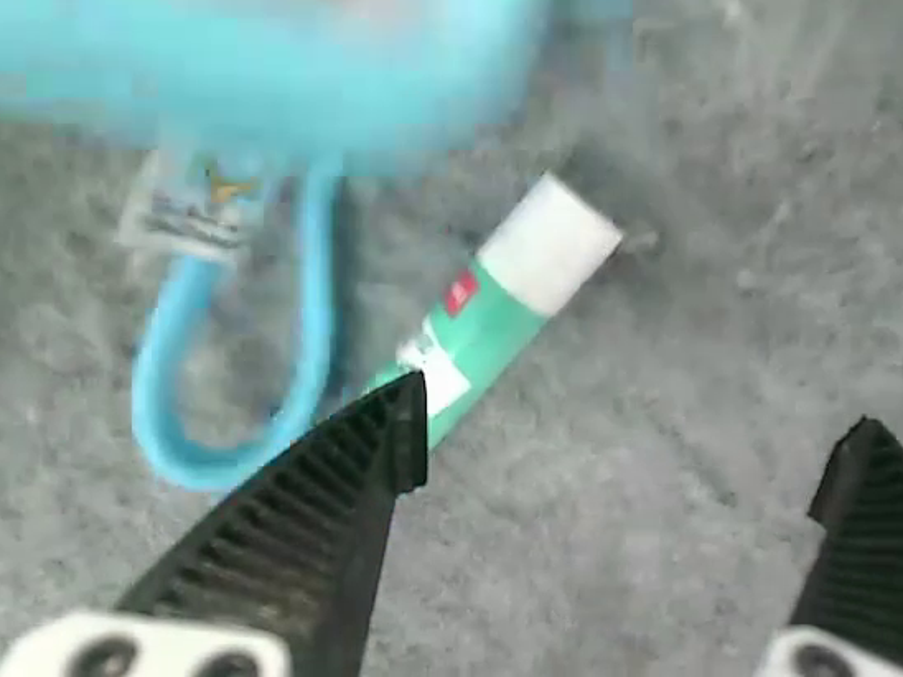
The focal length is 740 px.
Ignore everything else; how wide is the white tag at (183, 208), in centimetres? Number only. 2.8
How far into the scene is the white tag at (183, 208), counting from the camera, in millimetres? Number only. 158
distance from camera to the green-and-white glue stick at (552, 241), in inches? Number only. 5.7
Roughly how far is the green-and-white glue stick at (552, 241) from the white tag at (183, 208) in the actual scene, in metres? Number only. 0.079
